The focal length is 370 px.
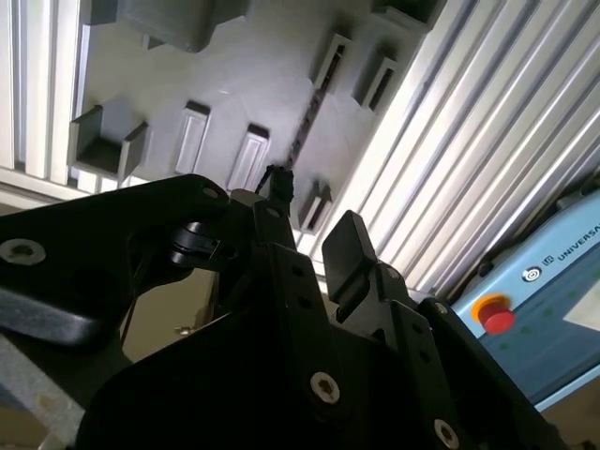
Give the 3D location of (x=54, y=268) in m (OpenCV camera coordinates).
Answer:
(-0.043, 0.008, 0.065)

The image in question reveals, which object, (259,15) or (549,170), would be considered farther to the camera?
(549,170)

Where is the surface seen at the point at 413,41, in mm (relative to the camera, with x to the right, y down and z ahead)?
(80, -127, 257)

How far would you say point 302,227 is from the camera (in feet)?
1.007

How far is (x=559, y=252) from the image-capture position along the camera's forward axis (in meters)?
0.320

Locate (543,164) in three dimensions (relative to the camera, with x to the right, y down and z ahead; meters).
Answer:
(0.210, -0.051, 0.316)

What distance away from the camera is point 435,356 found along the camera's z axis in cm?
8.4

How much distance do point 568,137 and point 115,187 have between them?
0.379 metres

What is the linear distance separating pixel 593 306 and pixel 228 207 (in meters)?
0.417

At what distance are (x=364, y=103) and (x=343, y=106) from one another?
0.023 m

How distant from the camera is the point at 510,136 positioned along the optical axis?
0.302 m

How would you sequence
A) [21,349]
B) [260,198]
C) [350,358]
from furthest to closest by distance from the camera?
[260,198] → [350,358] → [21,349]

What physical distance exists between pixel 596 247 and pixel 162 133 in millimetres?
382

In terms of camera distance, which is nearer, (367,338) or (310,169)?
(367,338)

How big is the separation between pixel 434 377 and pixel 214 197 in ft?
0.234

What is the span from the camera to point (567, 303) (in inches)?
14.21

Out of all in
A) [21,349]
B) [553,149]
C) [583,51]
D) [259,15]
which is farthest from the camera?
[553,149]

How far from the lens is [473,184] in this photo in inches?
12.77

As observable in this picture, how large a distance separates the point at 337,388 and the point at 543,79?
31.2 centimetres

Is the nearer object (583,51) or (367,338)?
(367,338)

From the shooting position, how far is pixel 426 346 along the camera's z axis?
0.281ft

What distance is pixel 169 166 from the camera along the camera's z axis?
0.290 meters

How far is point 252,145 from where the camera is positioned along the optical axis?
0.282 meters
